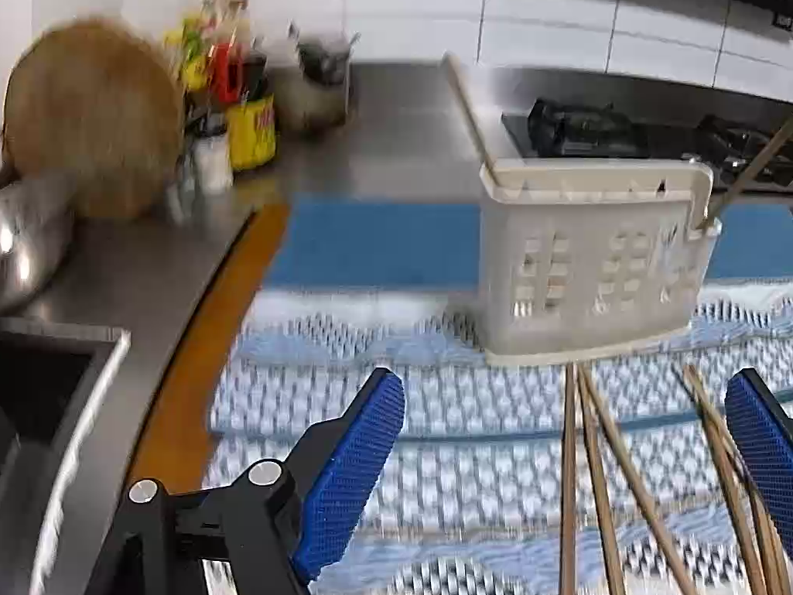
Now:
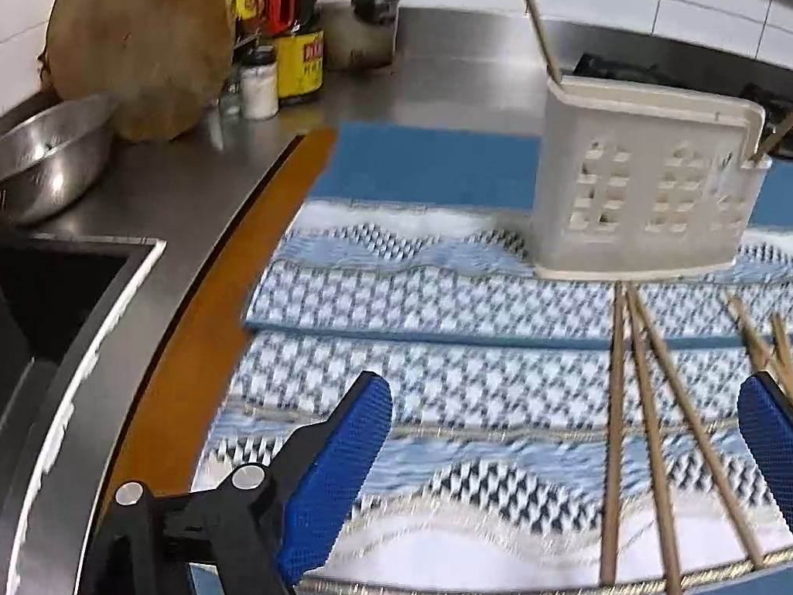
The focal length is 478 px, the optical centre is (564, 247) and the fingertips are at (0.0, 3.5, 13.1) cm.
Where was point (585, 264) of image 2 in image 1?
[534, 348]
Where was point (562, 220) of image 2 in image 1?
[506, 310]
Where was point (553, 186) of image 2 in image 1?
[495, 277]
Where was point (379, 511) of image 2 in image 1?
out of view
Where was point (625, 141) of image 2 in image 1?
[564, 231]
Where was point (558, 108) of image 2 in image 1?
[490, 205]
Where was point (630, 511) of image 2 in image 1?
out of view
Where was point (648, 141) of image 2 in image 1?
[588, 227]
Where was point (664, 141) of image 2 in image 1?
[604, 225]
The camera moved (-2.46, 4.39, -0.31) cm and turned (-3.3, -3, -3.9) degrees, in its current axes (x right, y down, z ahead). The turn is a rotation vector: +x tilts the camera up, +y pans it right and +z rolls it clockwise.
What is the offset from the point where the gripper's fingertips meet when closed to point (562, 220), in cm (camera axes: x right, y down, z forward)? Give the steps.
Same point in image 1: (506, 310)
Lens distortion: small
Corrected for the turn = (506, 310) rotated by (3.3, 3, 3.9) degrees = (528, 279)
Shift in y = 279 - 220 = 59 px
Pixels from centre = 279 - 247 = 32 px
Depth = (focal length × move down - pixels from centre × move ahead) / shift = (478 × 4.39 - 32 × (-0.31)) / 59 = (2098.42 - (-9.92)) / 59 = 2108.34 / 59 = 35.7 cm
Right of the camera = (x - centre x) × depth / focal length = (562 - 564) × 35.7 / 478 = -0.1 cm
Down from the camera = (y - centre y) × depth / focal length = (220 - 247) × 35.7 / 478 = -2.0 cm
Offset = (right, down, depth) - fingertips = (-0.1, -2.0, 35.7) - (0.0, 3.5, 13.1) = (-0.1, -5.5, 22.6) cm
Between the fingers? no
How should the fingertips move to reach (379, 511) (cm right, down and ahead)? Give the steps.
Same point in image 1: out of view, so can't triangulate
Depth ≈ 19.8 cm
Right of the camera ≈ -9.2 cm
Down from the camera ≈ 13.2 cm
Offset = (right, down, depth) - fingertips = (-9.2, 13.2, 19.8) - (0.0, 3.5, 13.1) = (-9.2, 9.7, 6.7) cm
Between the fingers? no
